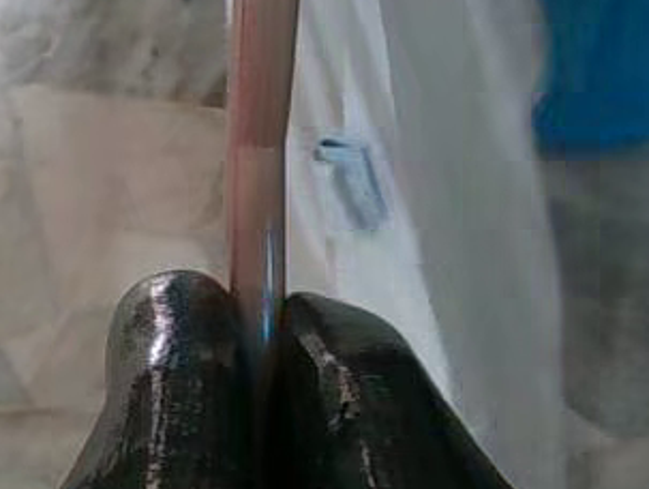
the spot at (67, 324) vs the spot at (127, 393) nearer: spot at (127, 393)
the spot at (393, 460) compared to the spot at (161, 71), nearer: spot at (393, 460)
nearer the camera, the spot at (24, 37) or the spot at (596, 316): spot at (596, 316)
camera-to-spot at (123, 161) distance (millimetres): 1075
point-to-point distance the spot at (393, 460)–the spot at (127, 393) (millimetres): 22
